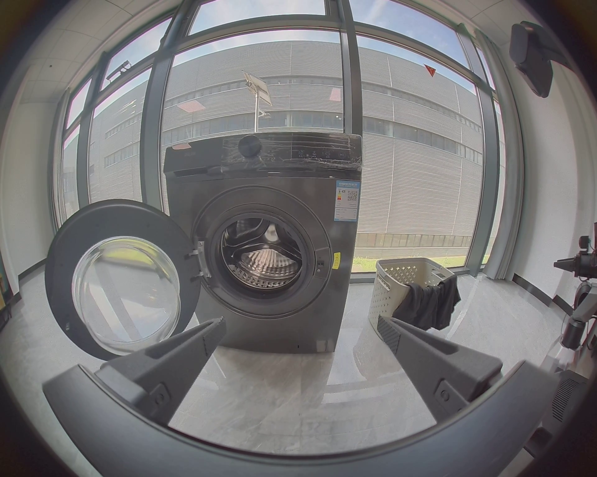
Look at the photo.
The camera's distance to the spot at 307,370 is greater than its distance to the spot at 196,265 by 10.4 centimetres.
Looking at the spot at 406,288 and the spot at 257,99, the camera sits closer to the spot at 406,288.
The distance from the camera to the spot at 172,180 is 39.3 centimetres.
